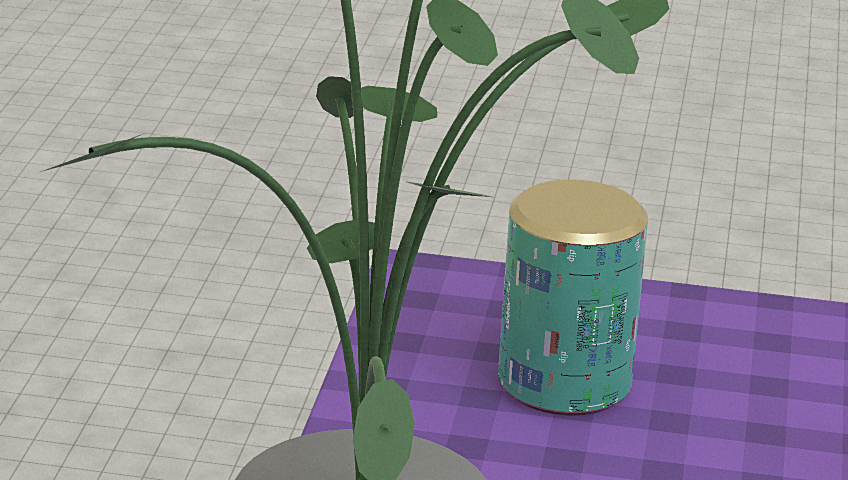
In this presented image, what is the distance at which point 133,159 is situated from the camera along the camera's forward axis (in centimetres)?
357.7

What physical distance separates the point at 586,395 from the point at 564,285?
0.07 metres

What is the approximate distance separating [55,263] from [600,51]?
95.17 inches

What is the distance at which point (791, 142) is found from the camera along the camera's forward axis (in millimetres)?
3744

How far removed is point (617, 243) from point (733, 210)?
7.565ft

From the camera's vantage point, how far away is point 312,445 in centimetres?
105.1

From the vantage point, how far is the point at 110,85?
150.46 inches

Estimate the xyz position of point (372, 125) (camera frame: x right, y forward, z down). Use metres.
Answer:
(-0.081, 3.729, -0.180)

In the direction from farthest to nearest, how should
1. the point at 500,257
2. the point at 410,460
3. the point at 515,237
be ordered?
the point at 500,257 → the point at 515,237 → the point at 410,460

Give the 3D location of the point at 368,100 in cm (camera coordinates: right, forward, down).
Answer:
(-2.3, 100.4, -5.9)

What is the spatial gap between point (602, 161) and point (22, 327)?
1.00 metres

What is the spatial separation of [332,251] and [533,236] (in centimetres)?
28.6

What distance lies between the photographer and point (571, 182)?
4.227ft

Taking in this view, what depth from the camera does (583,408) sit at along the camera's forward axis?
1277 millimetres

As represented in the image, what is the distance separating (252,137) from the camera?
3.67 meters

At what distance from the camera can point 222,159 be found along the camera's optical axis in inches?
141.38

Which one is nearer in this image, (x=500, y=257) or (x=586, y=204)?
(x=586, y=204)

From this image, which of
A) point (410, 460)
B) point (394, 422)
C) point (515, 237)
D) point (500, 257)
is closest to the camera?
point (394, 422)

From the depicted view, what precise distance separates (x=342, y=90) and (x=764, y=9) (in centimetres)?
328.1

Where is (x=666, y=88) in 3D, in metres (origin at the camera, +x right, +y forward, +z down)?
(0.400, 3.916, -0.250)

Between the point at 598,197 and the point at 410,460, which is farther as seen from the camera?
the point at 598,197

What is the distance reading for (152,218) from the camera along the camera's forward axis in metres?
3.40

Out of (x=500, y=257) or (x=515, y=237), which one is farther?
(x=500, y=257)
